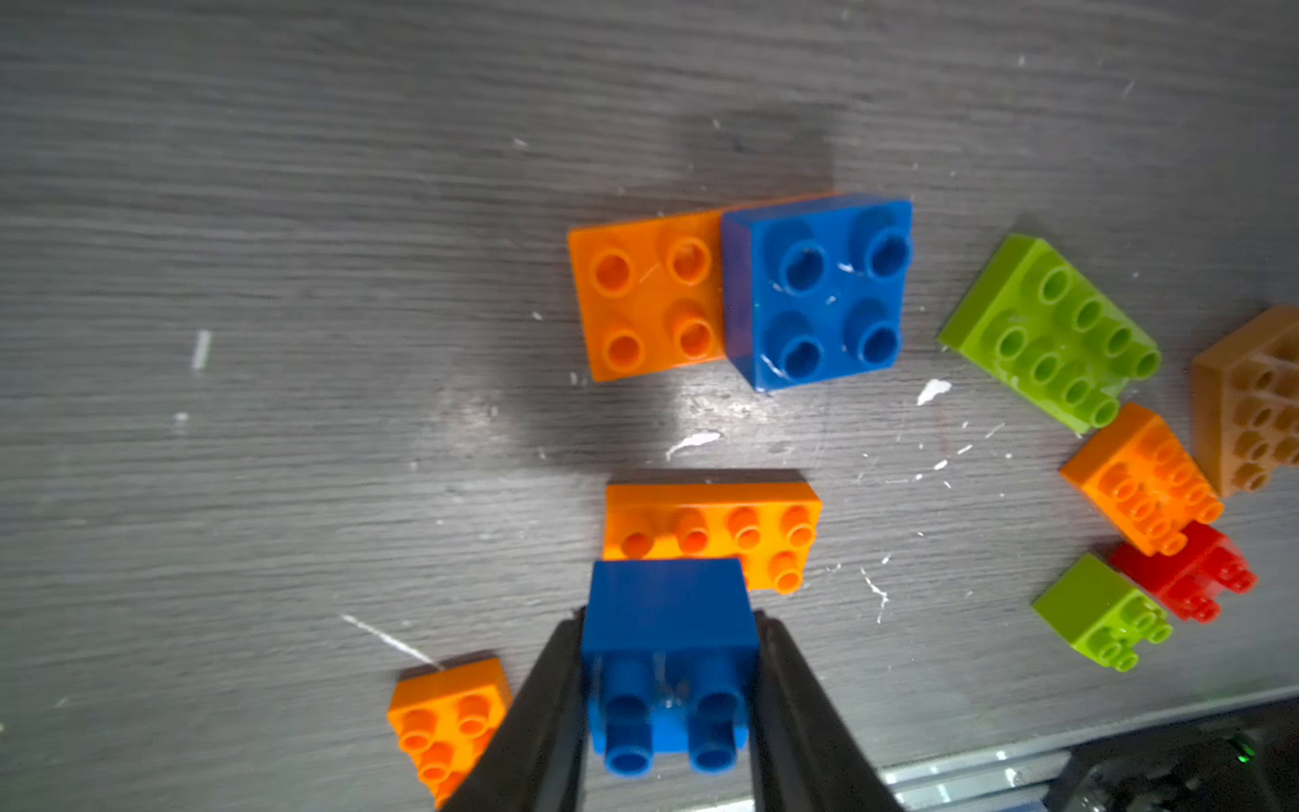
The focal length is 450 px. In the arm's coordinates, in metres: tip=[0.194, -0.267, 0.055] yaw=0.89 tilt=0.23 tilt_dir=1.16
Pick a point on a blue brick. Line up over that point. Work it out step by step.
Blue brick: pixel (667, 597)
Spot straight below the gripper: (658, 649)
Offset right in the picture ~ 0.000 m
Offset up in the picture ~ 0.022 m
Picture right, in the arm's axes = (cos(yaw), sin(yaw)) = (cos(0.89), sin(0.89)) = (0.629, 0.777)
Picture up, in the arm's axes = (-sin(yaw), cos(yaw)) = (-0.777, 0.629)
Move = offset right * picture right + offset up * picture up = 0.000 * (0.629, 0.777) + 0.022 * (-0.777, 0.629) = (-0.017, 0.014) m
Goal = tip + move = (0.194, -0.267) + (-0.017, 0.014) = (0.177, -0.253) m
Length of the move = sqrt((-0.017)**2 + 0.014**2) = 0.022 m
Already lined up (within 0.02 m)? 0.022 >= 0.02, so no
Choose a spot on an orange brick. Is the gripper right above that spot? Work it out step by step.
Orange brick: pixel (710, 526)
Spot straight below the gripper: (658, 649)
Offset right in the picture ~ 0.022 m
Offset up in the picture ~ 0.003 m
Picture right, in the arm's axes = (cos(yaw), sin(yaw)) = (cos(0.89), sin(0.89)) = (0.629, 0.777)
Picture up, in the arm's axes = (-sin(yaw), cos(yaw)) = (-0.777, 0.629)
Move = offset right * picture right + offset up * picture up = 0.022 * (0.629, 0.777) + 0.003 * (-0.777, 0.629) = (0.012, 0.019) m
Goal = tip + move = (0.194, -0.267) + (0.012, 0.019) = (0.206, -0.248) m
Length of the move = sqrt(0.012**2 + 0.019**2) = 0.022 m
Lined up (within 0.02 m)? 0.022 >= 0.02, so no
